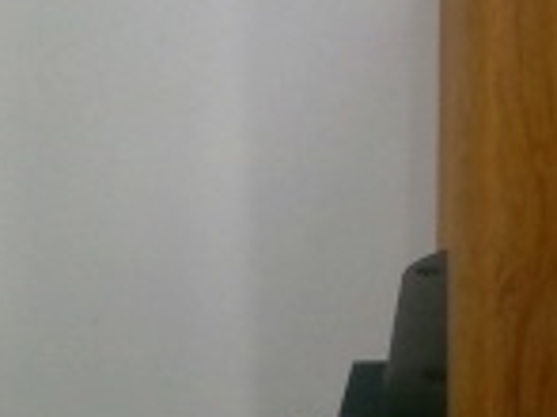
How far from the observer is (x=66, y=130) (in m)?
0.20

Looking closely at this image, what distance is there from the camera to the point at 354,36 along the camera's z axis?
0.601 feet

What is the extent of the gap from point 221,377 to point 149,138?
0.06 m

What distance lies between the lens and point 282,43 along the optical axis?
188 mm

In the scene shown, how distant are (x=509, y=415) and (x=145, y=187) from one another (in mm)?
142

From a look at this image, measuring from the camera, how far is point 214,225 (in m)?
0.19

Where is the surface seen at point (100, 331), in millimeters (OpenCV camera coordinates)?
(-39, 28, 201)

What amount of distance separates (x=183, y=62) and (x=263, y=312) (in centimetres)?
5.8

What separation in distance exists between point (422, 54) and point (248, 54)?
0.04 m

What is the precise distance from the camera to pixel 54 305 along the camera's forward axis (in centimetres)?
20.4

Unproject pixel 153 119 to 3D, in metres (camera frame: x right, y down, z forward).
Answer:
(-0.026, -0.020, 0.197)

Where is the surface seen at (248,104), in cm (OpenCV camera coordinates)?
(-0.6, -2.3, 19.1)

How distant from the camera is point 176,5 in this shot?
0.639 ft

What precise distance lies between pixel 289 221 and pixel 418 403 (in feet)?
0.36

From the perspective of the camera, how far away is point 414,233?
180 millimetres

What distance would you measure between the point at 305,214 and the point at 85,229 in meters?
0.05

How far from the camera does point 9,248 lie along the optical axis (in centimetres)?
20.7

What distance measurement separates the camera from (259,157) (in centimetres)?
19.0
